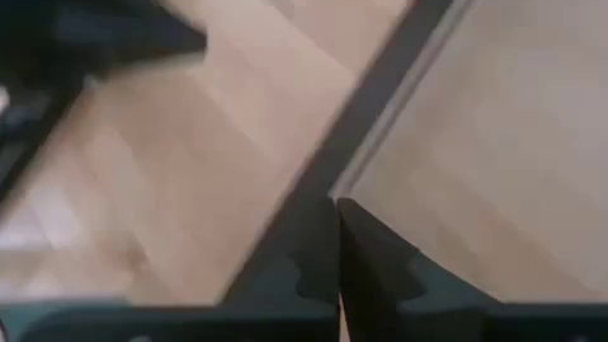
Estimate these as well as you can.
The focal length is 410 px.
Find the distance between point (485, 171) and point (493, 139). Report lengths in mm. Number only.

21

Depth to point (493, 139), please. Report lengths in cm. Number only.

26.1

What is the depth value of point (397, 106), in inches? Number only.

11.4

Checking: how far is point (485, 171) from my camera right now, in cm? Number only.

26.1

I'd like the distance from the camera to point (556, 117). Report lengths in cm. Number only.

24.8

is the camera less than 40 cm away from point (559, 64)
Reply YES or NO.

YES.

